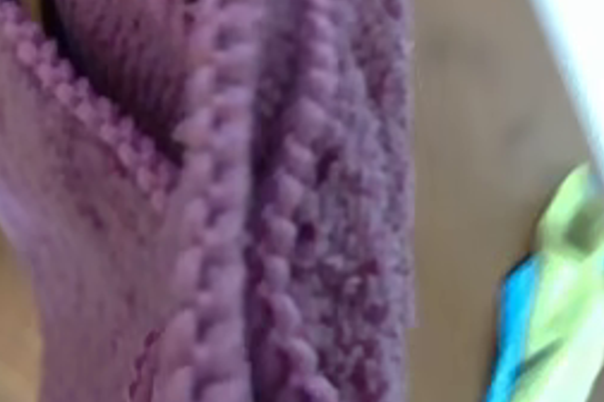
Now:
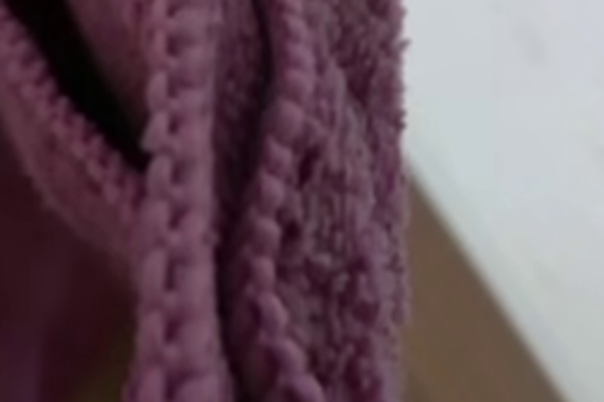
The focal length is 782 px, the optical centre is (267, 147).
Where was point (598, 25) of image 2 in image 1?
out of view
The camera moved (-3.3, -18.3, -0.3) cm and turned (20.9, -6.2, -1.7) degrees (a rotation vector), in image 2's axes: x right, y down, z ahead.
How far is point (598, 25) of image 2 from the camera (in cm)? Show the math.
Same point in image 1: out of view, so can't triangulate
Estimated depth ≈ 26.8 cm
